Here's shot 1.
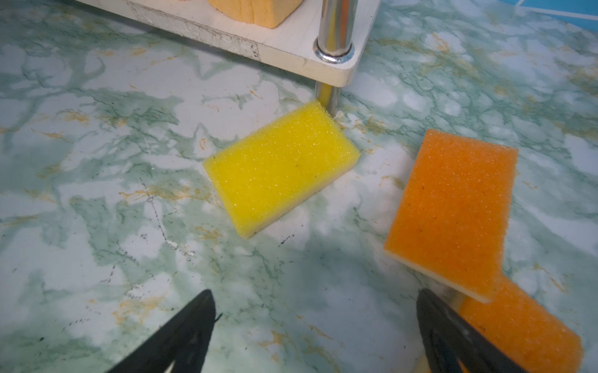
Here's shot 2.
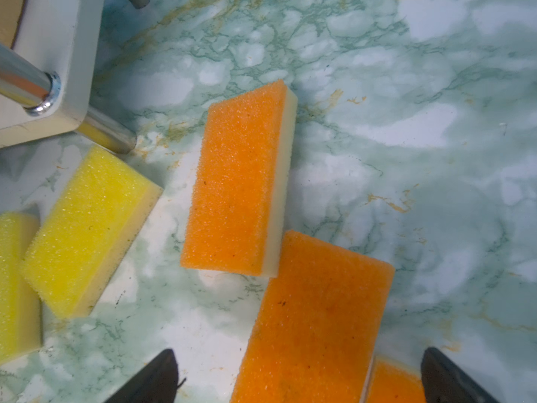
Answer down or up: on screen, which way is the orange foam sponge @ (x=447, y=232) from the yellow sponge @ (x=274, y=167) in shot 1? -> down
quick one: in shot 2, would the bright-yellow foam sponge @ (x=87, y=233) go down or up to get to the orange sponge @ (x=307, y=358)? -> down
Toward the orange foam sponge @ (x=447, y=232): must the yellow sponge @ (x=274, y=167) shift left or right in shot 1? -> right
